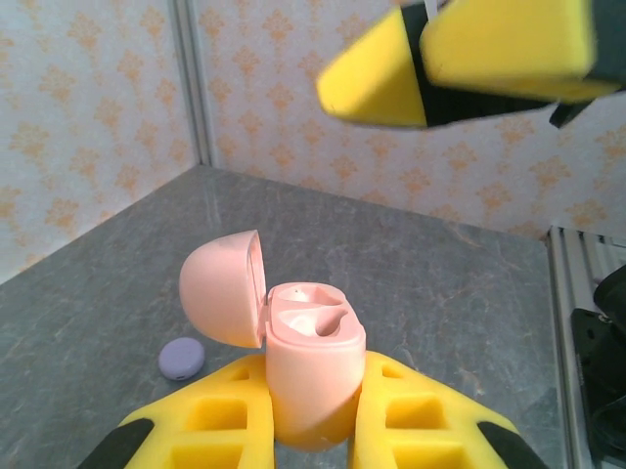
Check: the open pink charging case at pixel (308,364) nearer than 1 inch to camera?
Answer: No
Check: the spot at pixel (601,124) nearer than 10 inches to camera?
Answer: No
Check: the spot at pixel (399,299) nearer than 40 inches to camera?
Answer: Yes
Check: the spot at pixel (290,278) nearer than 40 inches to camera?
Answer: Yes
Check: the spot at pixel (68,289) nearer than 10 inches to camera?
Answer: No
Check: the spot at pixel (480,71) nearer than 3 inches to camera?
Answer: No
